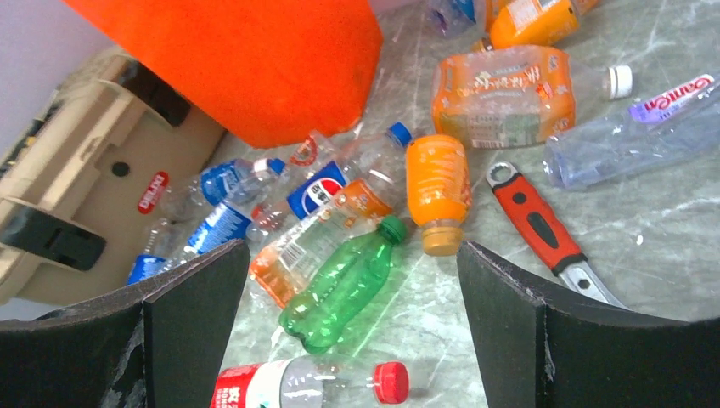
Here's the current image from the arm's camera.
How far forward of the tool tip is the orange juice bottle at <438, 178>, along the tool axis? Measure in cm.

Approx. 16.5 cm

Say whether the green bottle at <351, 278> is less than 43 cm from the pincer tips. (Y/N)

Y

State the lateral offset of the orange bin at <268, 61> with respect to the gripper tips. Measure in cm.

Left: 11.6 cm

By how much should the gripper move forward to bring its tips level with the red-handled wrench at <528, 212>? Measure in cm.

Approx. 13.3 cm

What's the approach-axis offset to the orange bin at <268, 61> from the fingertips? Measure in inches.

Approx. 13.3 in

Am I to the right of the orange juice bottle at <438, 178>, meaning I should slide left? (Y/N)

N

